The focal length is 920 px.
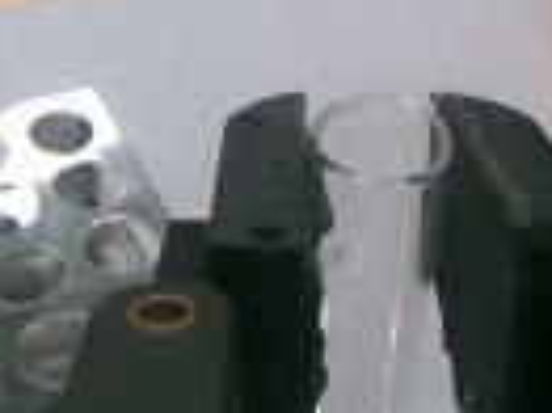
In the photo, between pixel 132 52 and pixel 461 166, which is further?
pixel 132 52

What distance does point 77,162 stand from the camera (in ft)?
0.797

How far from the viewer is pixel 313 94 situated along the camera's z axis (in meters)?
0.391

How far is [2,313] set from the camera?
0.204m

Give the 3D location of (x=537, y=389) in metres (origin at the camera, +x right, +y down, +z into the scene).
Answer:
(0.024, 0.017, 0.085)

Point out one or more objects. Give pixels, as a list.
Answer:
- clear glass test tube (377, 288)

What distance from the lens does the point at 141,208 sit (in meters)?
0.233

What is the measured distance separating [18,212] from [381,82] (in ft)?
0.701

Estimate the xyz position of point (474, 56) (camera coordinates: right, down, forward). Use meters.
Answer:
(0.091, -0.069, 0.420)

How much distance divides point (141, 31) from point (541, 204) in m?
0.351

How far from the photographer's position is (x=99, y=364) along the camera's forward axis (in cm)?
6.9

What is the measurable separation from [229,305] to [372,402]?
45 millimetres

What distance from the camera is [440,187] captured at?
0.331 ft

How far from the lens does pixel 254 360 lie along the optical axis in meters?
0.085

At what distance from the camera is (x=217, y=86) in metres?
0.391
